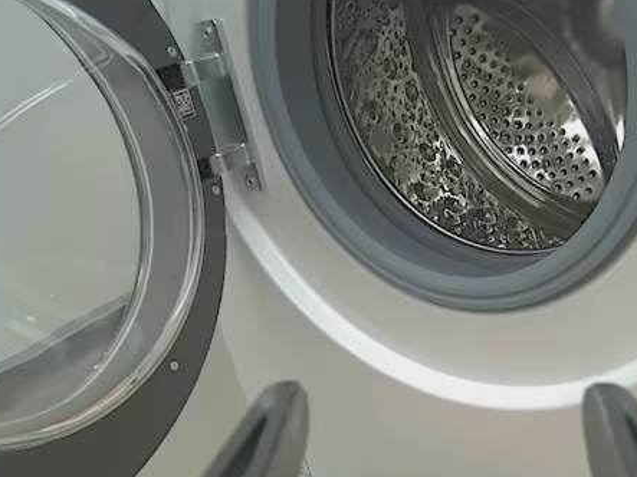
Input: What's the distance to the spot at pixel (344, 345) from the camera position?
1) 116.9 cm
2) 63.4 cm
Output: 2
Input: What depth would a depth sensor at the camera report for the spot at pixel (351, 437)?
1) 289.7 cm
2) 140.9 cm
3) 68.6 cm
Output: 3
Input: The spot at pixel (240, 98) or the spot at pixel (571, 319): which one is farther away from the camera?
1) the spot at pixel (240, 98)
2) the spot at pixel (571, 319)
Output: 1
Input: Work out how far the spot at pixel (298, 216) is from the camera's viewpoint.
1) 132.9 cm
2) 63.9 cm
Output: 2
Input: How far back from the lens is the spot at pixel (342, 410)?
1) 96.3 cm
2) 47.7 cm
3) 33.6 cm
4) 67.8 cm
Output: 4
